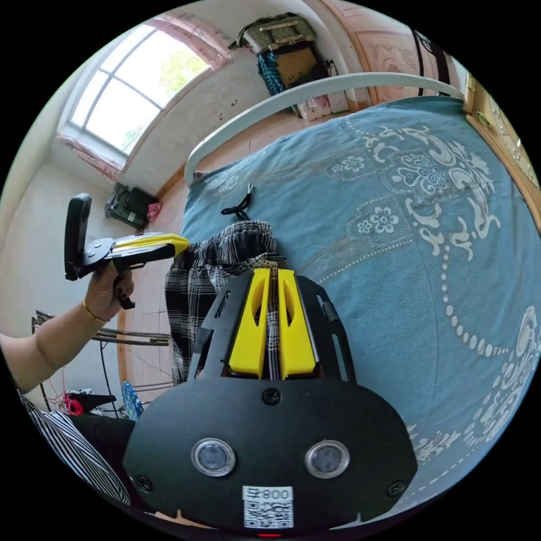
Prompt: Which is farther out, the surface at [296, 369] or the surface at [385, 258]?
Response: the surface at [385, 258]

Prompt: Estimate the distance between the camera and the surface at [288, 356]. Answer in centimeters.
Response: The camera is 6.3 cm from the surface at [288, 356].

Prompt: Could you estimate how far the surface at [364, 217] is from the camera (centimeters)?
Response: Around 16.9 cm.

